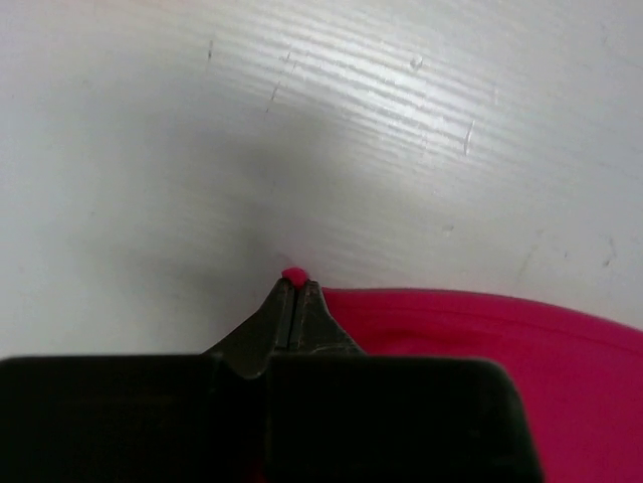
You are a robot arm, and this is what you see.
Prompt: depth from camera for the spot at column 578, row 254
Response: 0.155m from the camera.

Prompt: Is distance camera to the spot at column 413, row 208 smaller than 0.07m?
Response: No.

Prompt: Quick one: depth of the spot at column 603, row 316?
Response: Depth: 0.163m.

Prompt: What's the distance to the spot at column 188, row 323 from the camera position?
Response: That's 0.160m.

